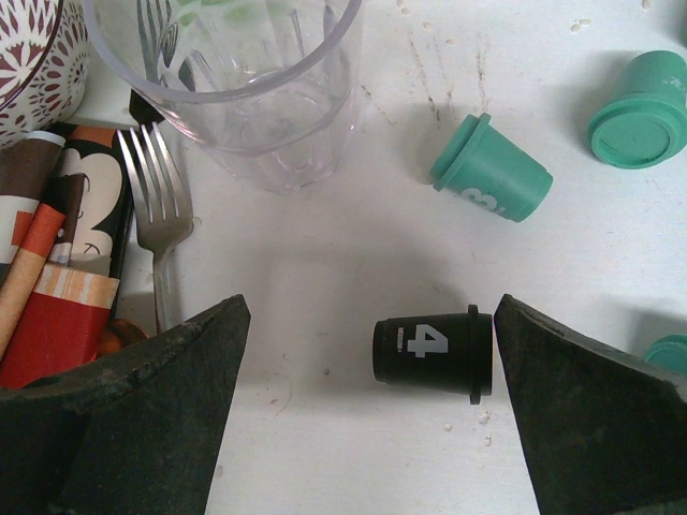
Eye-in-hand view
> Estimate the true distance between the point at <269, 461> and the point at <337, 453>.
From the point at <269, 461> to the point at <337, 453> it is 0.028 m.
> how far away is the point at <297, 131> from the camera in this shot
From where the picture was taken, the point at <297, 131> is about 0.148 m away.
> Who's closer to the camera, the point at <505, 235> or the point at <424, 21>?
Comparing how far the point at <505, 235> and the point at <424, 21> are from the camera, the nearer is the point at <505, 235>.
